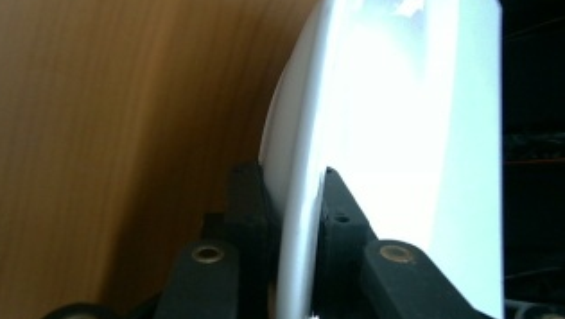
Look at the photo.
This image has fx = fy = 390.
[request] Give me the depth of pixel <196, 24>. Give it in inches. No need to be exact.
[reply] 6 in.
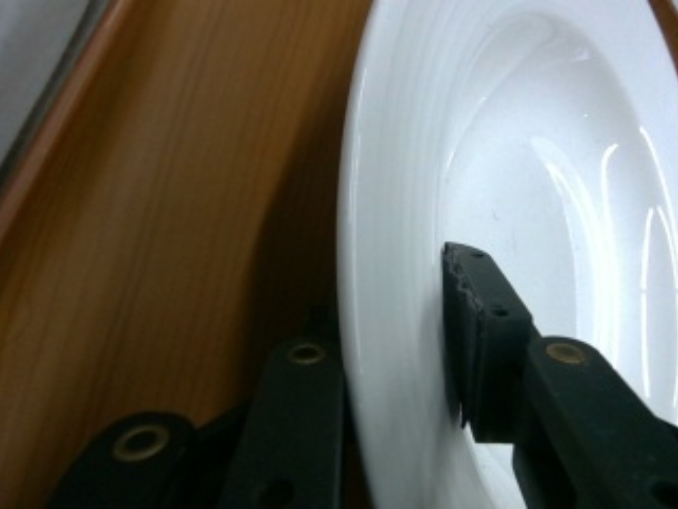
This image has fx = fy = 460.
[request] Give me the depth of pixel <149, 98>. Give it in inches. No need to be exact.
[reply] 4 in.
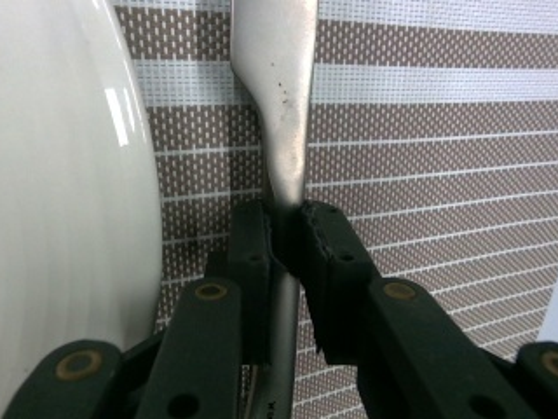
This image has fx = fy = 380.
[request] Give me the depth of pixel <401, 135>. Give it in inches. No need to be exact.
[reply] 5 in.
